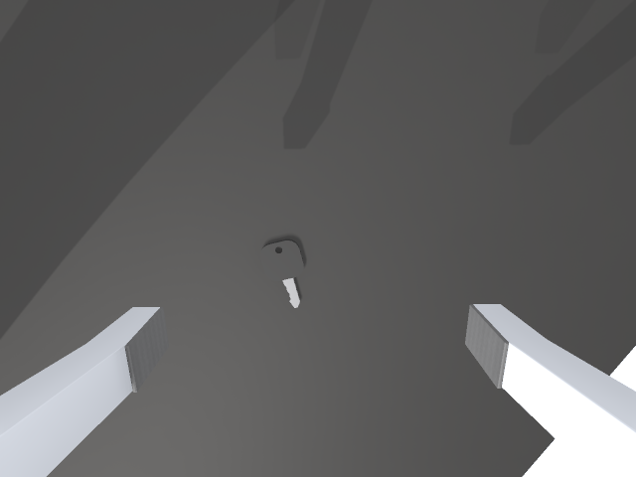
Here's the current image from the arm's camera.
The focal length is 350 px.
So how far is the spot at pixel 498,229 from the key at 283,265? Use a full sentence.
The key at 283,265 lies at a distance from the spot at pixel 498,229 of about 0.122 meters.
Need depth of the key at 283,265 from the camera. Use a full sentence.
In camera coordinates, the key at 283,265 has a depth of 0.195 meters.
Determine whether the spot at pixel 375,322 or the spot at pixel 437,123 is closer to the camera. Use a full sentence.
Checking the spot at pixel 375,322 against the spot at pixel 437,123, the one with less depth is the spot at pixel 437,123.
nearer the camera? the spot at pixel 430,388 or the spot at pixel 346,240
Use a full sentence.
The spot at pixel 430,388 and the spot at pixel 346,240 differ in depth, and the closer of them is the spot at pixel 346,240.
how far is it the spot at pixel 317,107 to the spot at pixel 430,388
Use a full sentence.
The estimated distance from the spot at pixel 430,388 to the spot at pixel 317,107 is 0.184 meters.
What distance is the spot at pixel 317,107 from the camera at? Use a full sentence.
The z-distance from the camera to the spot at pixel 317,107 is 0.175 meters.
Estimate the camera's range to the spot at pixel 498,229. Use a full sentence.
The spot at pixel 498,229 is at a depth of 0.195 meters.
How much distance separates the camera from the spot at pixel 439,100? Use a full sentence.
From the look of it, the spot at pixel 439,100 is 0.175 meters from the camera.
